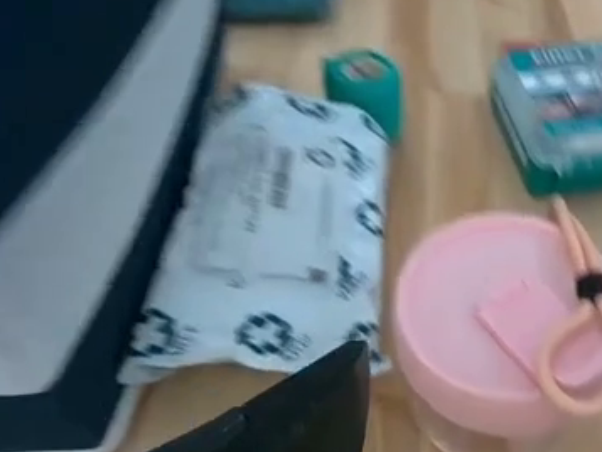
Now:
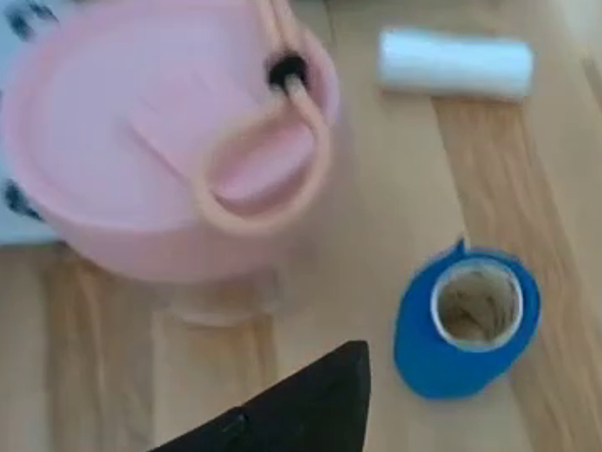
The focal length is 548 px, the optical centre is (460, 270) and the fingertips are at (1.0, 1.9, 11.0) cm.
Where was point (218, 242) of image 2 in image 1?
[550, 414]
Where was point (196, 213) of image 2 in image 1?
[539, 392]
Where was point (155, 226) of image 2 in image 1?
[507, 397]
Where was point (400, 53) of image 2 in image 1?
out of view
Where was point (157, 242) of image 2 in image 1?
[508, 408]
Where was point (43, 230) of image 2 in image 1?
[374, 368]
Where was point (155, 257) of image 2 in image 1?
[502, 418]
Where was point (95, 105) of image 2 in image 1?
[454, 296]
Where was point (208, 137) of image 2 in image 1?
[543, 334]
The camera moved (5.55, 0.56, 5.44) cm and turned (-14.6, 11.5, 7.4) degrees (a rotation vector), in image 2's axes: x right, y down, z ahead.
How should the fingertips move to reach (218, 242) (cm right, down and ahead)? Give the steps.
Same point in image 1: (550, 414)
Lens distortion: small
Without the rotation = (550, 414) rotated by (14.6, -11.5, -7.4) degrees = (446, 265)
Parallax in x = 446 − 218 = 228 px
Pixels from centre = 446 − 460 = -14 px
Depth = (focal length × move right − pixels from centre × move ahead) ÷ parallax = (548 × 5.55 − (-14) × 5.44) ÷ 228 = (3041.4 − (-76.16)) ÷ 228 = 3117.56 ÷ 228 = 13.7 cm
Right of the camera = (x − centre x) × depth ÷ focal length = (218 − 460) × 13.7 ÷ 548 = -6.0 cm
Down from the camera = (y − centre y) × depth ÷ focal length = (242 − 270) × 13.7 ÷ 548 = -0.7 cm
Offset = (right, down, depth) − fingertips = (-6.0, -0.7, 13.7) − (1.0, 1.9, 11.0) = (-7.0, -2.6, 2.7) cm
Between the fingers? no
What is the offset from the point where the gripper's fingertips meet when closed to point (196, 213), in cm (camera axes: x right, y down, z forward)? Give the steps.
Same point in image 1: (539, 392)
Lens distortion: small
Without the rotation = (539, 392) rotated by (14.6, -11.5, -7.4) degrees = (433, 246)
Parallax in x = 433 − 196 = 237 px
Pixels from centre = 433 − 460 = -27 px
Depth = (focal length × move right − pixels from centre × move ahead) ÷ parallax = (548 × 5.55 − (-27) × 5.44) ÷ 237 = (3041.4 − (-146.88)) ÷ 237 = 3188.28 ÷ 237 = 13.5 cm
Right of the camera = (x − centre x) × depth ÷ focal length = (196 − 460) × 13.5 ÷ 548 = -6.5 cm
Down from the camera = (y − centre y) × depth ÷ focal length = (213 − 270) × 13.5 ÷ 548 = -1.4 cm
Offset = (right, down, depth) − fingertips = (-6.5, -1.4, 13.5) − (1.0, 1.9, 11.0) = (-7.5, -3.3, 2.5) cm
Between the fingers? no
